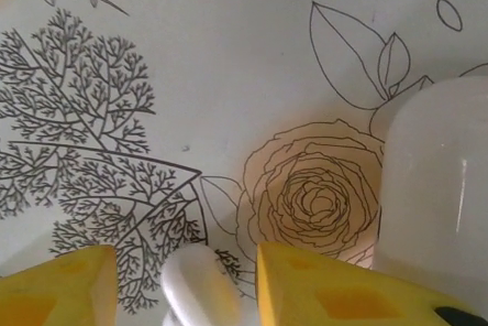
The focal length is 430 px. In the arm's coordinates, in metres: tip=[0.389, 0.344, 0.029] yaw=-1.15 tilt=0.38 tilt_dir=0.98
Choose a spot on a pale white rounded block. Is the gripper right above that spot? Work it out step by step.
Pale white rounded block: at (458, 199)
Going straight down, the gripper lands at: (194, 244)
Offset right in the image ≈ 0.055 m
Offset up in the image ≈ 0.015 m
Image right, in the arm's axes = (cos(yaw), sin(yaw)) = (cos(-1.15), sin(-1.15)) = (0.408, -0.913)
Image up, in the arm's axes = (-sin(yaw), cos(yaw)) = (0.913, 0.408)
Move = offset right · image right + offset up · image up = 0.055 · (0.408, -0.913) + 0.015 · (0.913, 0.408) = (0.036, -0.044) m
Goal = tip + move = (0.389, 0.344) + (0.036, -0.044) = (0.425, 0.300) m
Distance to move = √(0.036² + (-0.044)²) = 0.057 m
Lined up (within 0.02 m)? 0.057 ≥ 0.02, so no
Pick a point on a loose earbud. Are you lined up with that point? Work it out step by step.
Loose earbud: at (200, 290)
Going straight down, the gripper lands at: (194, 244)
Offset right in the image ≈ 0.003 m
Offset up in the image ≈ -0.009 m
Image right, in the arm's axes = (cos(yaw), sin(yaw)) = (cos(-1.15), sin(-1.15)) = (0.408, -0.913)
Image up, in the arm's axes = (-sin(yaw), cos(yaw)) = (0.913, 0.408)
Move = offset right · image right + offset up · image up = 0.003 · (0.408, -0.913) + (-0.009) · (0.913, 0.408) = (-0.007, -0.006) m
Goal = tip + move = (0.389, 0.344) + (-0.007, -0.006) = (0.382, 0.338) m
Distance to move = √((-0.007)² + (-0.006)²) = 0.009 m
Lined up (within 0.02 m)? 0.009 < 0.02, so yes
